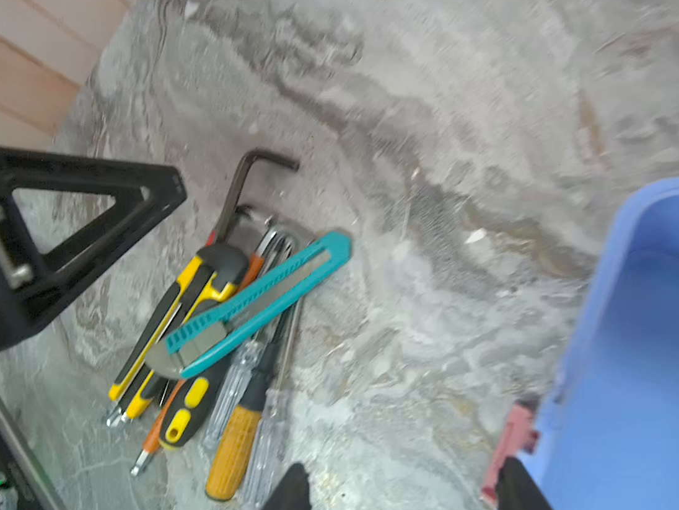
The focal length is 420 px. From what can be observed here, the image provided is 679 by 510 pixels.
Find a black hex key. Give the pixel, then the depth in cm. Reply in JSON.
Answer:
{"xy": [240, 193], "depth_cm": 34.3}

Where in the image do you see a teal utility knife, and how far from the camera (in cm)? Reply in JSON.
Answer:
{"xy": [261, 301], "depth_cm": 30.4}

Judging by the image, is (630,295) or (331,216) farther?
(331,216)

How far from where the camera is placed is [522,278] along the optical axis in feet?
0.78

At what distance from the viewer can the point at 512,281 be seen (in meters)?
0.24

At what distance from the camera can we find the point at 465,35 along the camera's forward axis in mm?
294

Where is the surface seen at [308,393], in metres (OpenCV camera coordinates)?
(-0.020, 0.088, 0.291)

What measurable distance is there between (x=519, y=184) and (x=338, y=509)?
0.725 feet

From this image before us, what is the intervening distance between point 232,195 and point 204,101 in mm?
124

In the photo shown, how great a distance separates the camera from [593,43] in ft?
0.81

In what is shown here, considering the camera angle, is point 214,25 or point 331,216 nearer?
point 331,216

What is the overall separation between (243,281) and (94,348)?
0.17 m

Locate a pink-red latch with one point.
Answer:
[513,442]

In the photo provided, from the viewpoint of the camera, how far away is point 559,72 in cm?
25.5

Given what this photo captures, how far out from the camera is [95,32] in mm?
572

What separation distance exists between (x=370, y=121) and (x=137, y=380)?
0.827 ft

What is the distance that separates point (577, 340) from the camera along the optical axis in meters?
0.15

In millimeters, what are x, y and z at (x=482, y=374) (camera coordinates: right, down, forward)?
(85, 66, 237)

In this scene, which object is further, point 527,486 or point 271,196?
point 271,196

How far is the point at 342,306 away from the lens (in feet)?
0.96
